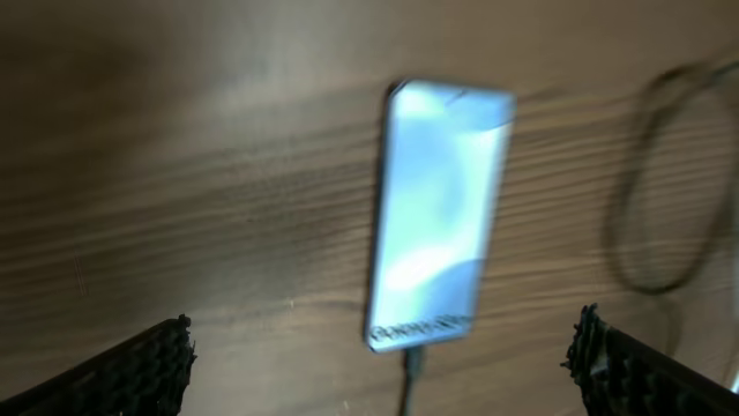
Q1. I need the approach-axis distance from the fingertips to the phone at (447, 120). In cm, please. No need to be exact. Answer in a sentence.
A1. Counting only the direction the gripper points, the phone at (447, 120) is ahead of the jaw tips by 13 centimetres.

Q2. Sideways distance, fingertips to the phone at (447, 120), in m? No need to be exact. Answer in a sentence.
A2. The left/right gap between the gripper fingers and the phone at (447, 120) measures 0.04 metres to the right.

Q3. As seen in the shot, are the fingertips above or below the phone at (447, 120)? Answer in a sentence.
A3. The fingertips appear below the phone at (447, 120) in the shot.

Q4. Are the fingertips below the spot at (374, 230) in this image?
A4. Yes.

